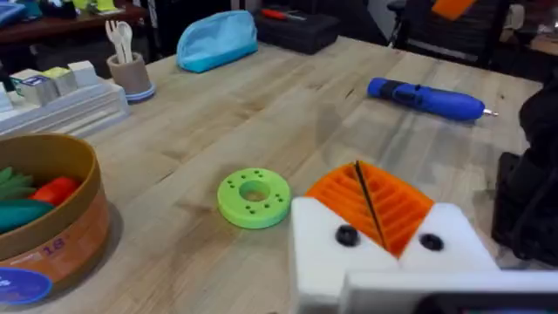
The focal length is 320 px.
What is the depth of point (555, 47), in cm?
135.8
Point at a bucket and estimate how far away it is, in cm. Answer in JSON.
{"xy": [53, 248], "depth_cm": 25.1}
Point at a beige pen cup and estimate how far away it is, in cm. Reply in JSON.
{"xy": [131, 77], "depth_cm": 54.7}
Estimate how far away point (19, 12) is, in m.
1.188
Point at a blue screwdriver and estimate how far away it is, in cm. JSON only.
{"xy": [452, 105], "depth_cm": 56.4}
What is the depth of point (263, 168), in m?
0.445
